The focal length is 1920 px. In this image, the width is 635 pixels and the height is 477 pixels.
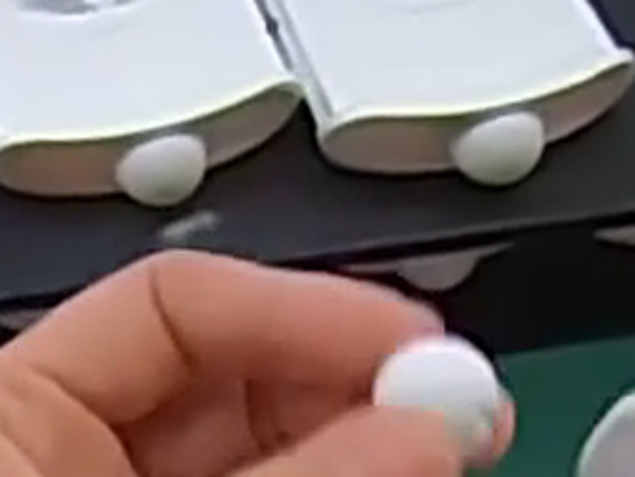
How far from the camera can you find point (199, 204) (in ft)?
1.170

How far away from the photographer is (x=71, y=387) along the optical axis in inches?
11.05

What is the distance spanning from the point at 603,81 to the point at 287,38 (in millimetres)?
59

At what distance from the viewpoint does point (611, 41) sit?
14.37 inches

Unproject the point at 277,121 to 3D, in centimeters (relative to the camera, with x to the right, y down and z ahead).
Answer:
(-0.8, -2.2, 36.0)

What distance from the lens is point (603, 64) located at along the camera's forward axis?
0.362m

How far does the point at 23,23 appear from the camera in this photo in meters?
0.370

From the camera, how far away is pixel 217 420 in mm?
294

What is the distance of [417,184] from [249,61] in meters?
0.039

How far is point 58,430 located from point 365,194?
10.4 centimetres

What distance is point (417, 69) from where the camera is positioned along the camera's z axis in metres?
0.363

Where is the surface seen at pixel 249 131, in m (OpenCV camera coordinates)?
(-0.013, -0.020, 0.359)

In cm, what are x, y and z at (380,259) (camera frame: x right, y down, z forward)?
(1.2, 0.4, 36.9)

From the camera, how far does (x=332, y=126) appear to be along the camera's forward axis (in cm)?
35.6

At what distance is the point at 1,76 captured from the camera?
35.8 centimetres

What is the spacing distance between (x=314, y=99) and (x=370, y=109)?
11 mm
